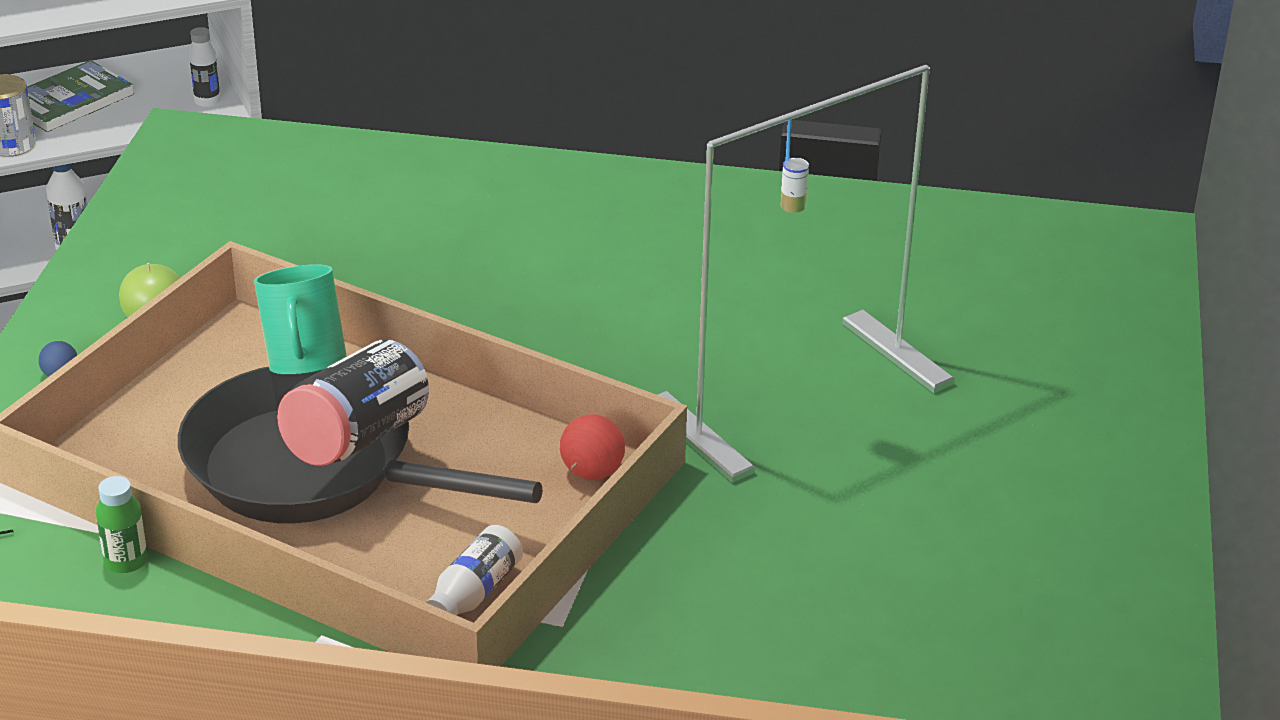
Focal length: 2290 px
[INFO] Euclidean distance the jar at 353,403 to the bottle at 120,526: 0.26 metres
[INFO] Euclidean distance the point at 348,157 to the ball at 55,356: 0.56 metres
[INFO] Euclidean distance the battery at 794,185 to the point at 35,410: 0.82 metres
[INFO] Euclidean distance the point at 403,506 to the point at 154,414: 0.32 metres
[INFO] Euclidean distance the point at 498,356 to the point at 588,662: 0.43 metres
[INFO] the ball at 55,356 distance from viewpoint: 2.50 metres
